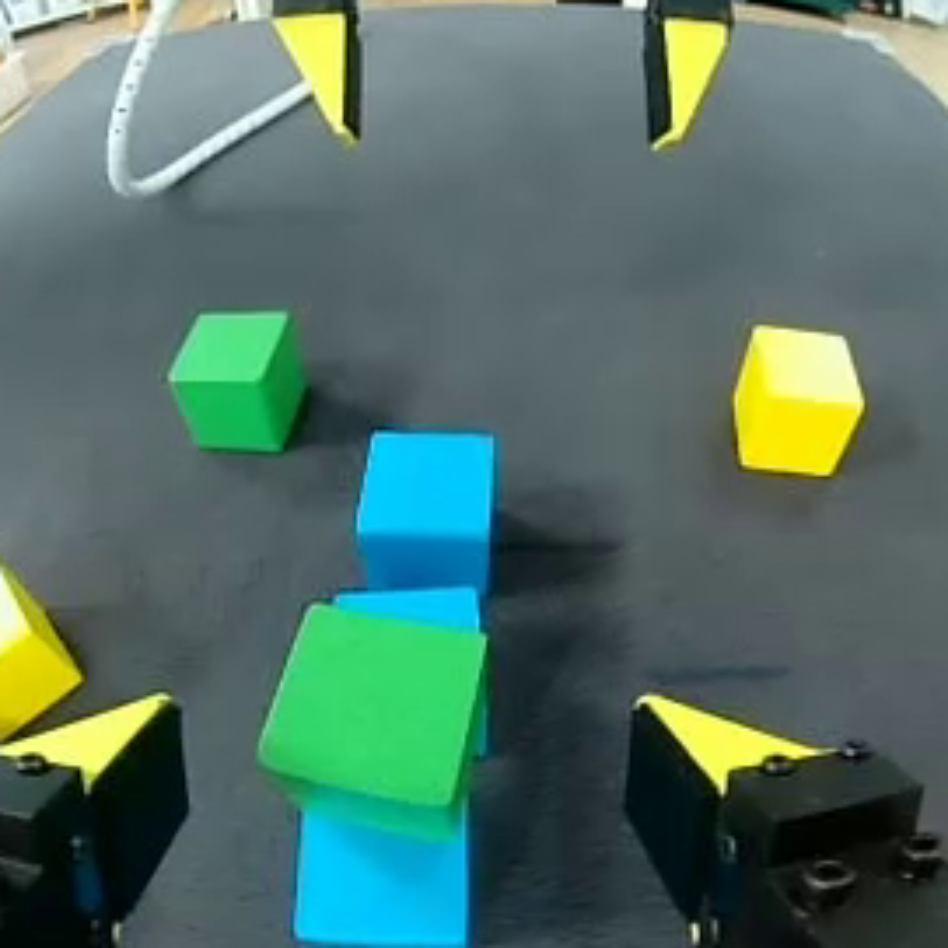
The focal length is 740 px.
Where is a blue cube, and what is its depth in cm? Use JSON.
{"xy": [428, 480], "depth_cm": 17.1}
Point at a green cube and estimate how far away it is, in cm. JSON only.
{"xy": [236, 376], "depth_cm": 20.1}
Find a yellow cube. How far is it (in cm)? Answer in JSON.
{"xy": [802, 400], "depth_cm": 18.4}
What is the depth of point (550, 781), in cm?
15.0
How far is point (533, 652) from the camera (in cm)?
17.2
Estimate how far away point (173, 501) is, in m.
0.209
